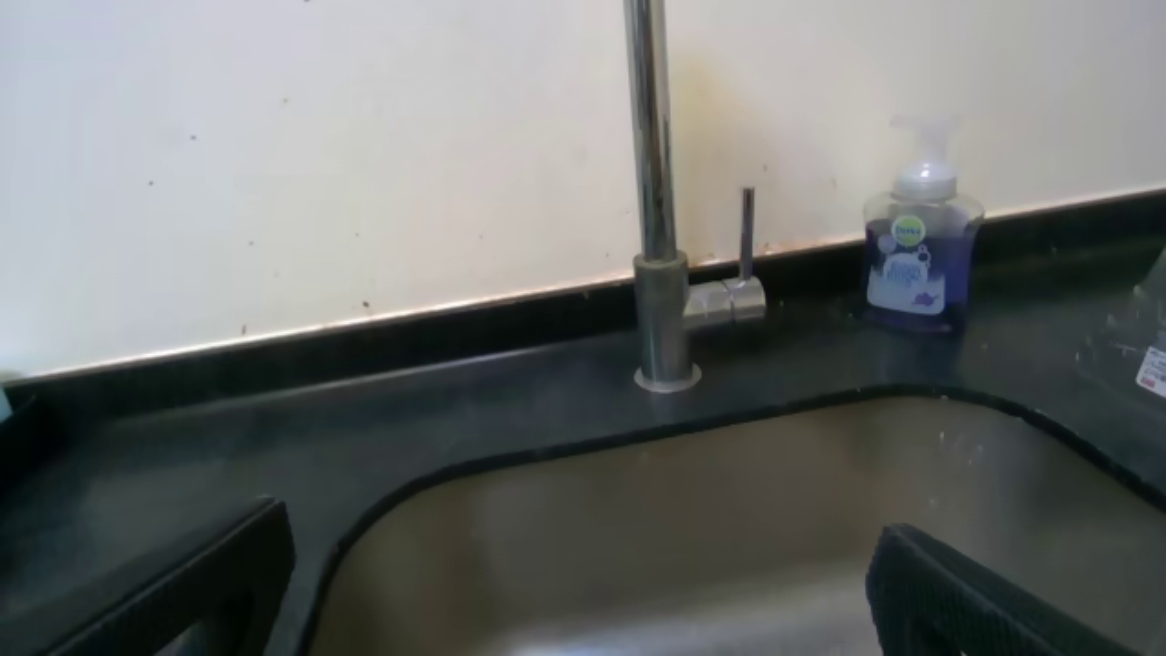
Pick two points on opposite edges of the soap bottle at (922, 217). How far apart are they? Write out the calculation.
Real span ~ 18.1 cm
Opposite edges: (904, 326), (939, 118)
Span in the image = sqrt((939 - 904)**2 + (326 - 118)**2) = 211 px
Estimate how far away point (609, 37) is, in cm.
44.9
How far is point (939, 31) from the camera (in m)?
0.480
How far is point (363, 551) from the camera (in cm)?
35.0
